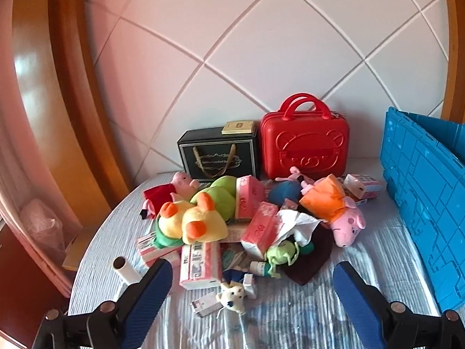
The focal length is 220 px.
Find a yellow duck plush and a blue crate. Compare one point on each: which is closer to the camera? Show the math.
Yellow duck plush: pixel (203, 223), depth ≈ 44.6 cm
Blue crate: pixel (431, 177), depth ≈ 36.3 cm
Compare the depths: 36.3 < 44.6
Closer: blue crate
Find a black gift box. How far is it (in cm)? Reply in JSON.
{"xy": [207, 150], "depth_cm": 72.2}
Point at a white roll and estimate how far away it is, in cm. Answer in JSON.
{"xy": [124, 269], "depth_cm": 43.2}
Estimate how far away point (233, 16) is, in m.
0.53
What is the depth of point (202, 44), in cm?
59.6
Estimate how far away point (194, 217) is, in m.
0.46
